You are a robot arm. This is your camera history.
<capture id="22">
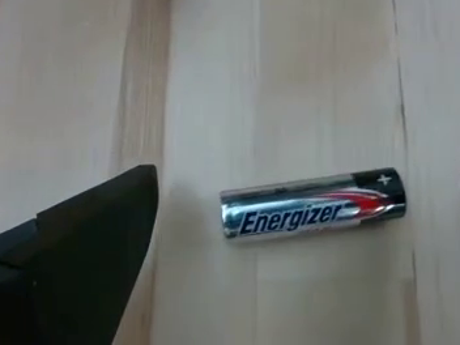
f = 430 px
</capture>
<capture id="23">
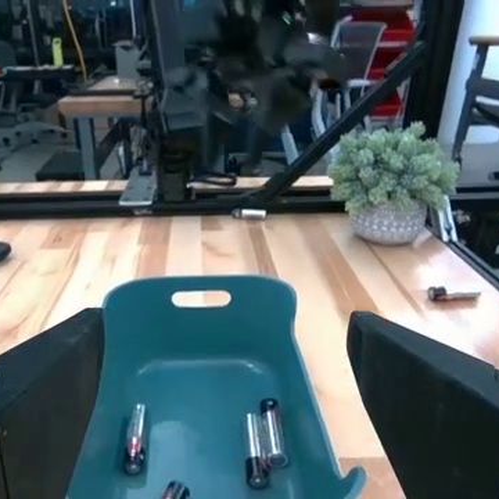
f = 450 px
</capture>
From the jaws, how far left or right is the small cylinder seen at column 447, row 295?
right by 25.7 centimeters

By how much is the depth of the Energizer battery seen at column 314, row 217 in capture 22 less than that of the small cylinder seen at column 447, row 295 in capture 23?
35.0 centimeters

